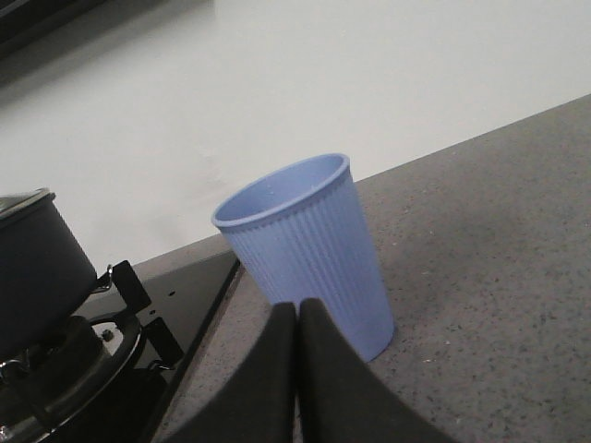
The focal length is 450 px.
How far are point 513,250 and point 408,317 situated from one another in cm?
8.4

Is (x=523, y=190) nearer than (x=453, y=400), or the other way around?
(x=453, y=400)

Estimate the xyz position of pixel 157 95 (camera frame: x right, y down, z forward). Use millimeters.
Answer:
(-176, -145, 566)

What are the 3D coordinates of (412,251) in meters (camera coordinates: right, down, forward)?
(0.087, 0.031, 0.350)

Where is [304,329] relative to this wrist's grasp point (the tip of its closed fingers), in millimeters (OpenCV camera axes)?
(0, -7, -23)

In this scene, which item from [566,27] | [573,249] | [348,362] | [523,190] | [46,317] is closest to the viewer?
[348,362]

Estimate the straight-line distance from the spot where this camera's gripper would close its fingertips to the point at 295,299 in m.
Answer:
0.119

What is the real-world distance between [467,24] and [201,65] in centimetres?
30.9

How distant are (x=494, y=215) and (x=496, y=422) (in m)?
0.192

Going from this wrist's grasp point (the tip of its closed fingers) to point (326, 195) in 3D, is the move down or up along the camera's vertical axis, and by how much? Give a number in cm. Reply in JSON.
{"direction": "up", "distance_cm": 4.0}

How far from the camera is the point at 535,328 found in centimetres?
22.6

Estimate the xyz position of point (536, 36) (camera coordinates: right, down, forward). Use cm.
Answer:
(26.0, -19.3, 50.1)

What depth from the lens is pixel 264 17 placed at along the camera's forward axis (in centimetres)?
52.3

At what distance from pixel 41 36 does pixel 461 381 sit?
0.585m

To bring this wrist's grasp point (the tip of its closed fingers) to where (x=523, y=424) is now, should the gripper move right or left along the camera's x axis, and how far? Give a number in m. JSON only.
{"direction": "right", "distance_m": 0.089}

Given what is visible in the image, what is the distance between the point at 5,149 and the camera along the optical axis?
60.9 cm

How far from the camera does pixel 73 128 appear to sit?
591mm

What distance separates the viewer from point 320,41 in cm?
52.7

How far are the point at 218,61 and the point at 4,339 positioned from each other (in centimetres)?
37.2

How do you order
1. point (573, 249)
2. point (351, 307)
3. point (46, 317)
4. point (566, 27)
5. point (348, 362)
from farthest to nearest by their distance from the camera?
point (566, 27) → point (46, 317) → point (573, 249) → point (351, 307) → point (348, 362)

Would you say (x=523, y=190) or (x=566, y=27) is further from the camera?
(x=566, y=27)

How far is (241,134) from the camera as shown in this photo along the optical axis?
1.888 ft

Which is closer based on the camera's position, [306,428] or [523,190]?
[306,428]

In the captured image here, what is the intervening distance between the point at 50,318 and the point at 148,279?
24.3 centimetres

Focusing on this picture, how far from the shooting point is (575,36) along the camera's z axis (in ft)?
1.618

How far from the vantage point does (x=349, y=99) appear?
548 mm

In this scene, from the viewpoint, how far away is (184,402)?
0.964 feet
